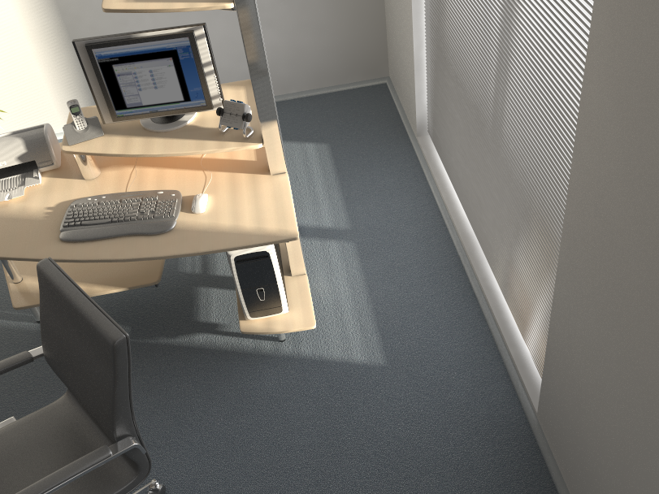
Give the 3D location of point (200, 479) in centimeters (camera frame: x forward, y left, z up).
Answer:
(281, 50, -90)

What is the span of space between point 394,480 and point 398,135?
232cm

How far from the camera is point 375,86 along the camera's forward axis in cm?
487

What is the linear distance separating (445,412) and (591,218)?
49.5 inches

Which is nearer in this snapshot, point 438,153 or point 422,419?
point 422,419

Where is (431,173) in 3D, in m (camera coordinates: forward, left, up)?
(4.04, -0.57, 0.41)

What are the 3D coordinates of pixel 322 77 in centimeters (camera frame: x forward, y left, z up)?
(483, 5, 113)

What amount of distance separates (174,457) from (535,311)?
155 centimetres

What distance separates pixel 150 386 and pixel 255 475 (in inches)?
27.1

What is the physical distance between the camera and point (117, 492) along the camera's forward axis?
226 cm

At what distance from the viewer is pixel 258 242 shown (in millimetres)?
2692

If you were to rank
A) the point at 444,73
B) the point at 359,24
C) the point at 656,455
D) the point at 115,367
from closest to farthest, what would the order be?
1. the point at 656,455
2. the point at 115,367
3. the point at 444,73
4. the point at 359,24

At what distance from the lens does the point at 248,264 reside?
2.98m

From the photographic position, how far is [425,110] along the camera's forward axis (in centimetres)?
417

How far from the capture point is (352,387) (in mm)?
3052

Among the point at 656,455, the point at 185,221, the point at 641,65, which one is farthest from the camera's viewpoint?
the point at 185,221

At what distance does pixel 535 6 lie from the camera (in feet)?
7.26

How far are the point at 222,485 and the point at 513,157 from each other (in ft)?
5.49

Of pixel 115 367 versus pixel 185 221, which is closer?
pixel 115 367

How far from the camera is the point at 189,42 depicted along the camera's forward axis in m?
2.82

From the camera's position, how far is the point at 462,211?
3.73 meters

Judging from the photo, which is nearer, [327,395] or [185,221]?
[185,221]

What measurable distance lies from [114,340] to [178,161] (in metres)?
1.33
